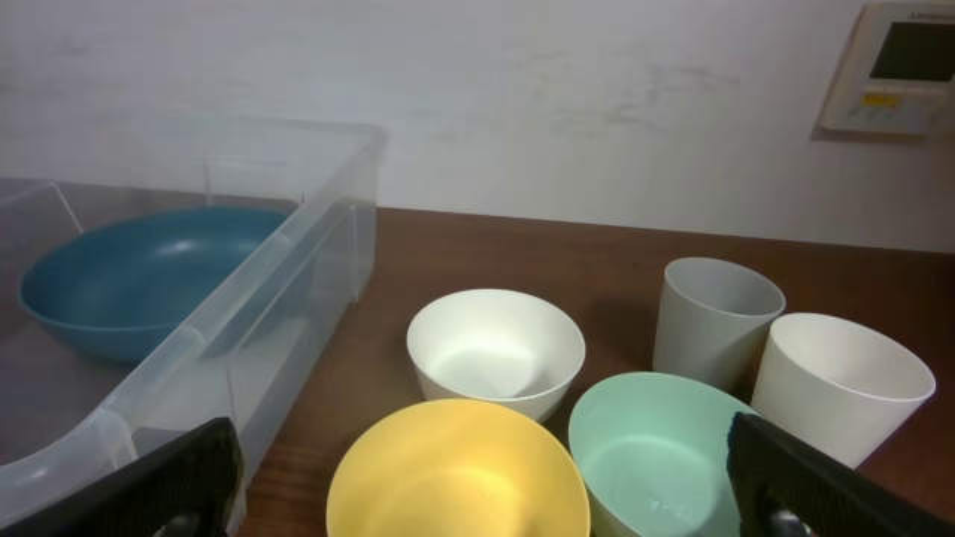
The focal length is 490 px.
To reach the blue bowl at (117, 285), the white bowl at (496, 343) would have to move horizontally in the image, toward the left.
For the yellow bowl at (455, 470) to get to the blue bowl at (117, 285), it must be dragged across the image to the left.
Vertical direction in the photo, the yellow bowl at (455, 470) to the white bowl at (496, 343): up.
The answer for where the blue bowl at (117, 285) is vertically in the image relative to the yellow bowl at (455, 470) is up.
